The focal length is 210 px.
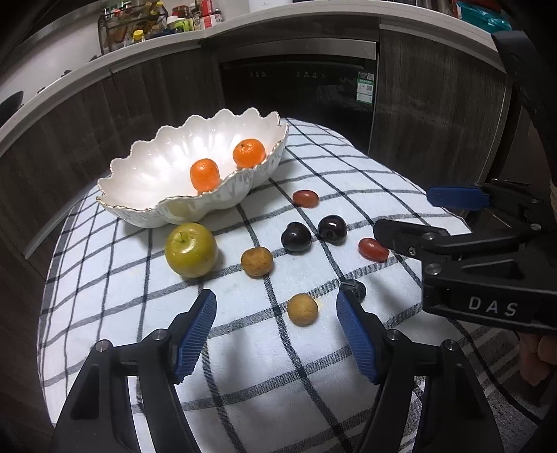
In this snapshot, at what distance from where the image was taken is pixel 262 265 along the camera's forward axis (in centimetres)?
17.2

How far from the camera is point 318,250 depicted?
197 millimetres

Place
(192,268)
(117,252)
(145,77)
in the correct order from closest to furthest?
(192,268), (117,252), (145,77)

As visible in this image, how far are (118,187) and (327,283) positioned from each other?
30.6 centimetres

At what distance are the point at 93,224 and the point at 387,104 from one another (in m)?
0.66

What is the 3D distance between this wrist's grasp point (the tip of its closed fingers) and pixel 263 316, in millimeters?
39

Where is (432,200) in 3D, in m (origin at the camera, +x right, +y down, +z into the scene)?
(0.131, -0.031, 0.142)

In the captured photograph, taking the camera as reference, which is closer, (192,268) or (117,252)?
(192,268)

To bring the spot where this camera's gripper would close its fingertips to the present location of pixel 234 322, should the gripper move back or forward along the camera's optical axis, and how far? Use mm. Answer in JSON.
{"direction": "forward", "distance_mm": 25}

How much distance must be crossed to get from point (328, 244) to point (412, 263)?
8.5cm

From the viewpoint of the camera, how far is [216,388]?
119 mm

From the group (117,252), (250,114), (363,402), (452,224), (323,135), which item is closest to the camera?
(363,402)

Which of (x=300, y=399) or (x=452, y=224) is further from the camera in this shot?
(x=452, y=224)

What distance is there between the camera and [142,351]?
61 mm

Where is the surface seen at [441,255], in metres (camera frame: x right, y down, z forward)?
(0.073, 0.008, 0.074)

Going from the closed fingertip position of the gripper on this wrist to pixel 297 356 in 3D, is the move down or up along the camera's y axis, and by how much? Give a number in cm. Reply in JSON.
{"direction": "down", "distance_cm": 4.9}

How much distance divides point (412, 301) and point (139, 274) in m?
0.27

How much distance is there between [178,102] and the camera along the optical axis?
61.6cm

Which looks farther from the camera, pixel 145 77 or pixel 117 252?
pixel 145 77

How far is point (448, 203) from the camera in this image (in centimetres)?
12.7

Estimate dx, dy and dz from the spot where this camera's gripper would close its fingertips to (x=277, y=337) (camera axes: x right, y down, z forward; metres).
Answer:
(0.001, 0.039, 0.014)

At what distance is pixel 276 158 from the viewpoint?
22.3 centimetres

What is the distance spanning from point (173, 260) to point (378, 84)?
0.55m

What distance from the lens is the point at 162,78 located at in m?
0.51

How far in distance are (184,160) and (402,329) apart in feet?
1.30

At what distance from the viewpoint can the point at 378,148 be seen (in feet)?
1.63

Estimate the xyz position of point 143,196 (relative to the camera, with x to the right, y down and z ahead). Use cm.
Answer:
(-20.1, -6.2, 27.5)
